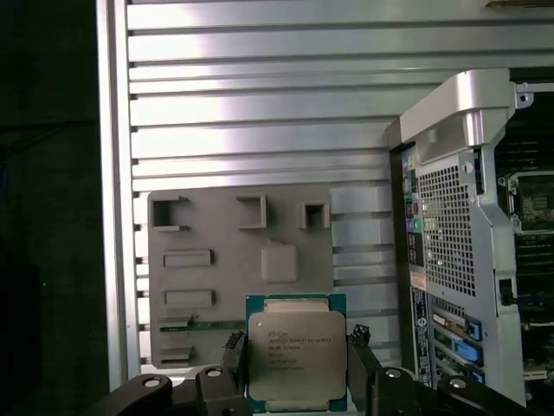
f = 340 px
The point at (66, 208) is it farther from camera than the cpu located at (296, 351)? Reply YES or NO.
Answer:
YES
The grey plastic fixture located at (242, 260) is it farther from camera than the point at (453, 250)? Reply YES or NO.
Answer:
YES
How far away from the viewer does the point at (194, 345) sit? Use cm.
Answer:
40.3 cm
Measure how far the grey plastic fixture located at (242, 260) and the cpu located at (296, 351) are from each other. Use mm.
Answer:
264 mm
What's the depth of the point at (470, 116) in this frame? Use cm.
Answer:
26.3 cm
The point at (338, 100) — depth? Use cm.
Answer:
42.3 cm
